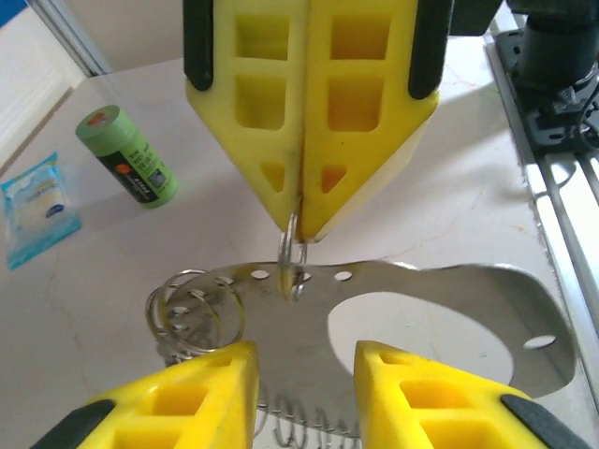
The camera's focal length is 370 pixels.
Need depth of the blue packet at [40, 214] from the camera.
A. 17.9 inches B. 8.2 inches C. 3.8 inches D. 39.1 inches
A
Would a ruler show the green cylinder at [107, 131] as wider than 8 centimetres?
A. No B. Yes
A
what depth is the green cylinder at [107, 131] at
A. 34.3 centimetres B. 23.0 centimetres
A
